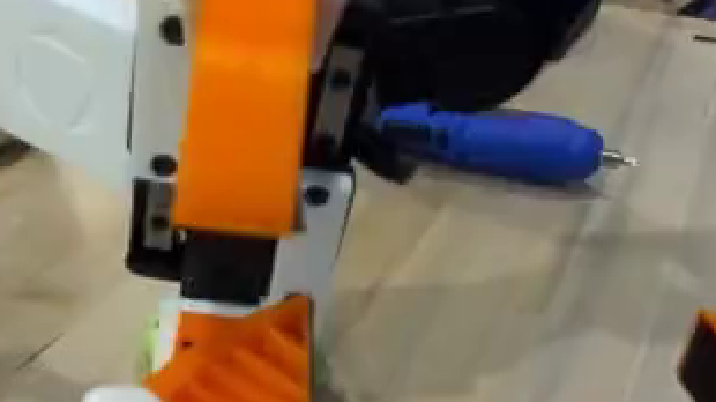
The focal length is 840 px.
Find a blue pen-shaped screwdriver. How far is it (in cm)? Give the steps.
Position in the image: (541, 149)
Edges: (504, 176), (510, 111)
Span in pixels = √((510 − 504)² + (176 − 111)²) = 65 px
Real span ≈ 4.3 cm
Distance from the camera = focal length × real span ÷ span in pixels = 840 × 4.3 ÷ 65 = 55.6 cm
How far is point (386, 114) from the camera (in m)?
0.602
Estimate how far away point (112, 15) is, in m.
0.251
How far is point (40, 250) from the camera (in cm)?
51.7
